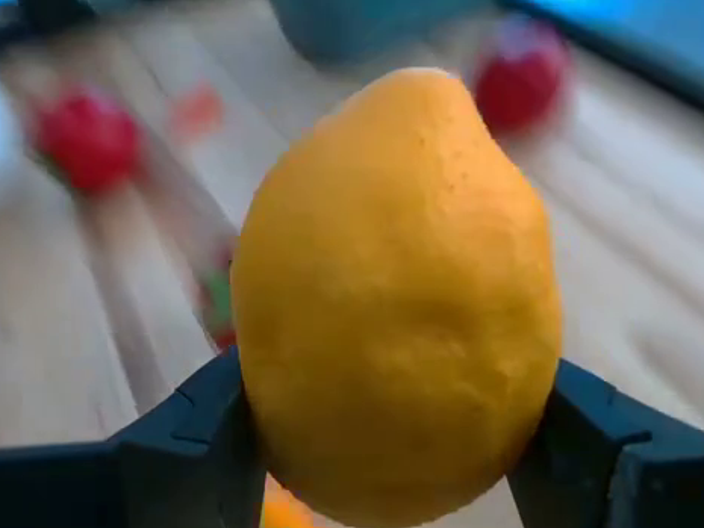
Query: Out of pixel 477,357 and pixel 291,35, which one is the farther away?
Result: pixel 291,35
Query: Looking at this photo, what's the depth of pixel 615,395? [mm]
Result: 74 mm
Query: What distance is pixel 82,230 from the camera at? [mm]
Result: 315 mm
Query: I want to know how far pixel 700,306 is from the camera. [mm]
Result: 256 mm
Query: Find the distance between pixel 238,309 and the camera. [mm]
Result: 71 mm
